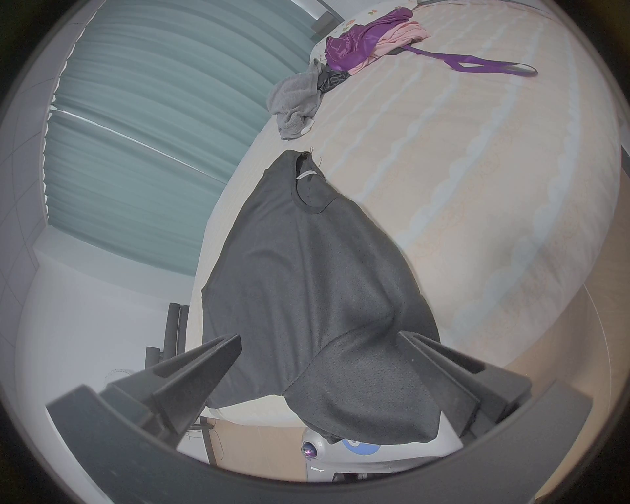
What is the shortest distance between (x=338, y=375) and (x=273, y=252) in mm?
198

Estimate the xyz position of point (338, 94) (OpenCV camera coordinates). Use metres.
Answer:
(0.057, -0.380, 0.320)

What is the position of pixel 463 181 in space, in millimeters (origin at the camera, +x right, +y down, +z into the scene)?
(119, -56, 103)

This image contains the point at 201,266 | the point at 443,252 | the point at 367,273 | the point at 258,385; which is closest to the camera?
the point at 443,252

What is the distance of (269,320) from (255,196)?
31.5cm

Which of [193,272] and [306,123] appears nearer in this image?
[306,123]

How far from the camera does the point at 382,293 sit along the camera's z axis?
124mm

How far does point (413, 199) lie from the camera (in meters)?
0.134

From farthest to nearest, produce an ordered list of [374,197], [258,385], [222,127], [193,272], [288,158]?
[193,272], [222,127], [288,158], [258,385], [374,197]

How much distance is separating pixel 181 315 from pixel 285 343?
2447mm

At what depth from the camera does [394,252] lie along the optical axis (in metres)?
0.129

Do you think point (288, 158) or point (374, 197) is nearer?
point (374, 197)

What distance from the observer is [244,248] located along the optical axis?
36.8cm

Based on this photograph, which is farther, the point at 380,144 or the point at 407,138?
the point at 380,144

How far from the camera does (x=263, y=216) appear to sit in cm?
34.0

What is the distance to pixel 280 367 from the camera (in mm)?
178

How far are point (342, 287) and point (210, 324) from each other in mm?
461

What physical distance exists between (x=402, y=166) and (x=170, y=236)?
2.457m

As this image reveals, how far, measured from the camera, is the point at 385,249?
0.134 metres

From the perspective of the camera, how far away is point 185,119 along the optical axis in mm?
977

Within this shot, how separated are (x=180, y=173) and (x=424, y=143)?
193.3 cm

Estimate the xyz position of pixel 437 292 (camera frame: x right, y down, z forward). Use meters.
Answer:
(0.086, 0.029, 0.102)

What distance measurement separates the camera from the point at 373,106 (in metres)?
0.211
